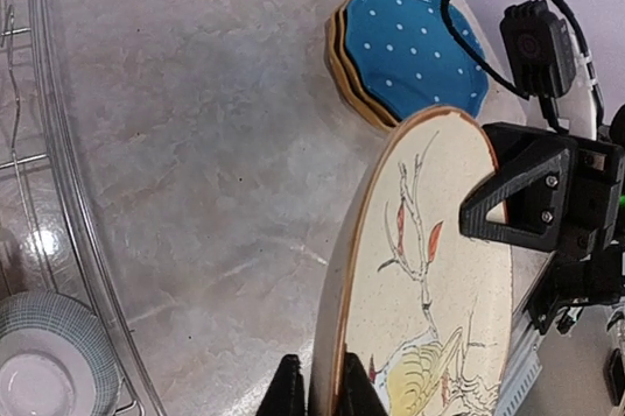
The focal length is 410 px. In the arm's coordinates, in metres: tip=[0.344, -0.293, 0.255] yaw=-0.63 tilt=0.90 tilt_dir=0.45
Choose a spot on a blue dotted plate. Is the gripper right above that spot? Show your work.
Blue dotted plate: at (413, 48)
Going straight down, the gripper lands at: (158, 314)
Error right in the picture ≈ 0.249 m
Error up in the picture ≈ 0.285 m
Picture right, in the arm's axes = (cos(yaw), sin(yaw)) = (cos(-0.63), sin(-0.63)) = (0.808, -0.589)
Picture up, in the arm's axes = (-sin(yaw), cos(yaw)) = (0.589, 0.808)
Move = error right × picture right + error up × picture up = 0.249 × (0.808, -0.589) + 0.285 × (0.589, 0.808) = (0.369, 0.084) m
Target = tip + move = (0.344, -0.293) + (0.369, 0.084) = (0.713, -0.209) m
Distance to move = √(0.369² + 0.084²) = 0.378 m
Lined up (within 0.02 m)? 0.378 ≥ 0.02, so no
